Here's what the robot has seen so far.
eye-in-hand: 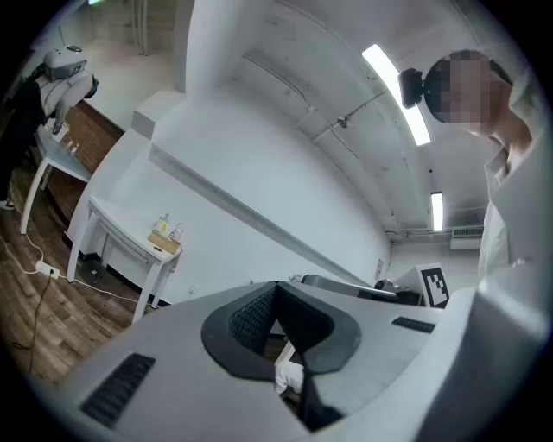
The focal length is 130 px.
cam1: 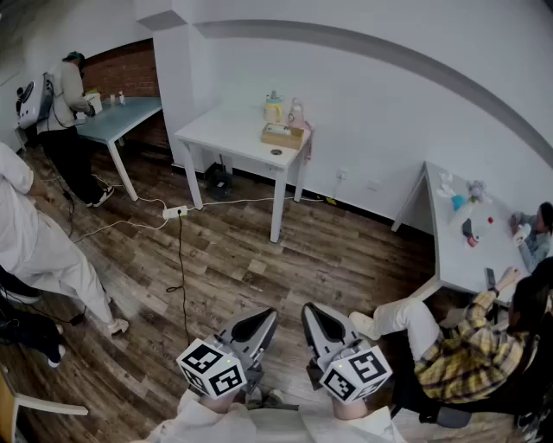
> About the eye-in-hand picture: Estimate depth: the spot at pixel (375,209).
2.60 m
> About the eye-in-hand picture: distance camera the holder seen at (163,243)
0.75 m
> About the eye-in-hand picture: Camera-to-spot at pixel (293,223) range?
1.59 m
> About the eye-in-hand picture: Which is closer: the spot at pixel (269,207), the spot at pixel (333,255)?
the spot at pixel (269,207)
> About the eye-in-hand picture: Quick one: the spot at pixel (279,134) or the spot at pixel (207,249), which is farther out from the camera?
the spot at pixel (279,134)
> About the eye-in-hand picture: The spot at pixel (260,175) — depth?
1.45 m
